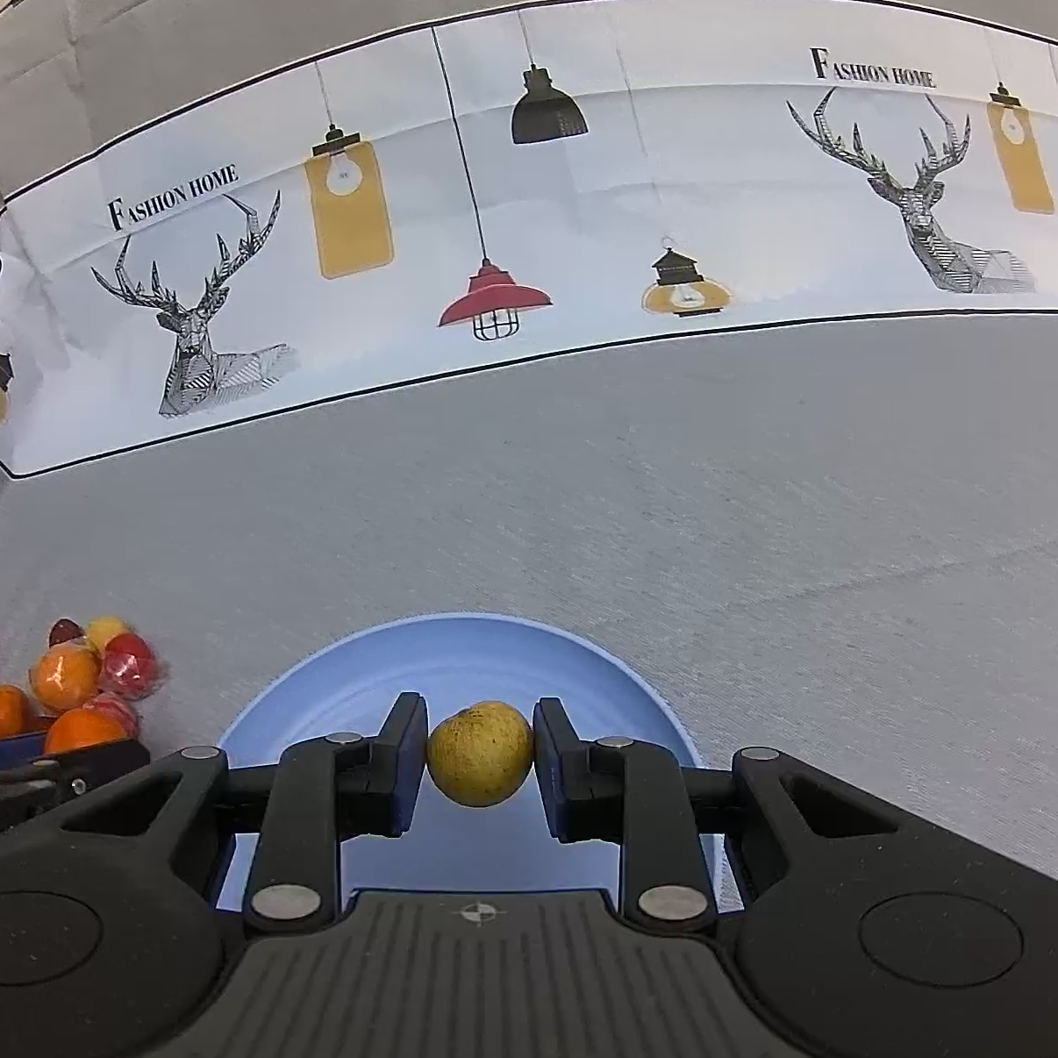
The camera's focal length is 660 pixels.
Operator: The small round yellow fruit at (479, 752) or the red fruit at (128, 661): which is wider in real life?
(A) the small round yellow fruit
(B) the red fruit
Robot: (B) the red fruit
Operator: The red fruit at (128, 661): which way does the round pale-blue plate at (460, 661) have to move to get there, right or left?
(A) right
(B) left
Robot: (B) left
Operator: Looking at the small round yellow fruit at (479, 752), would the round pale-blue plate at (460, 661) have to come closer to the camera or go farther from it to end up there?
(A) farther
(B) closer
Robot: (B) closer
Operator: Which horizontal direction does the small round yellow fruit at (479, 752) take toward the red fruit at (128, 661) in this image, right or left?
(A) left
(B) right
Robot: (A) left
Operator: If the red fruit at (128, 661) stays put, does the small round yellow fruit at (479, 752) need a nudge closer to the camera or farther from the camera to meet it?
(A) farther
(B) closer
Robot: (A) farther
